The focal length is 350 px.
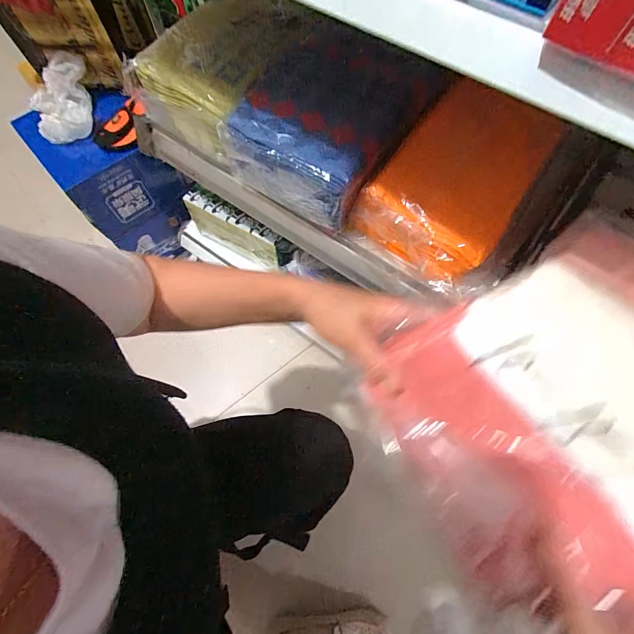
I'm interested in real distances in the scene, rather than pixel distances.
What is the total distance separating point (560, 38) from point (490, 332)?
161 mm

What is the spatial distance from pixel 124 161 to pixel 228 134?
0.40 m

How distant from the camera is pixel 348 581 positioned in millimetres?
688

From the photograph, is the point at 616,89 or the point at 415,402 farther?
the point at 415,402

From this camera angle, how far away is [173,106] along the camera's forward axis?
0.50m

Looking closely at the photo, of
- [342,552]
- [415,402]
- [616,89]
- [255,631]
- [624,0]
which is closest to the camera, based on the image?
[624,0]

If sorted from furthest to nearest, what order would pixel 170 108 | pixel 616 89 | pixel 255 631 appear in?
pixel 255 631, pixel 170 108, pixel 616 89

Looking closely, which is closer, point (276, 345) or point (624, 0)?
point (624, 0)

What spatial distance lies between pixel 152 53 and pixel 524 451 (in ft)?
2.13

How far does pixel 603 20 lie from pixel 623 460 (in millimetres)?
227

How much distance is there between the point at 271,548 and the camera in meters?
0.72

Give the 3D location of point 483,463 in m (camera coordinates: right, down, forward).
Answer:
(0.113, 0.100, 0.238)

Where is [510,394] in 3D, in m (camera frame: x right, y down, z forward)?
(0.118, 0.047, 0.213)

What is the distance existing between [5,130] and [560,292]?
1.19 meters

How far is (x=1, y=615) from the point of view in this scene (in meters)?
0.14

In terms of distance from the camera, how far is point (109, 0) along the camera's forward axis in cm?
64.4

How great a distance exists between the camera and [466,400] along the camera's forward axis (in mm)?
233

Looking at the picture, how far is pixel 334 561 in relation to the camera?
71.3 cm

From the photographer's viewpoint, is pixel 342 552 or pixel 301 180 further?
pixel 342 552

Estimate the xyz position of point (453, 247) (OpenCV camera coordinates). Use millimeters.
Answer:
(158, -80, 405)

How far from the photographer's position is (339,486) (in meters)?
0.55

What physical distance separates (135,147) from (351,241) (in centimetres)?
51.0

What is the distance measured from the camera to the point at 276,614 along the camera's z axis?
63.4 centimetres
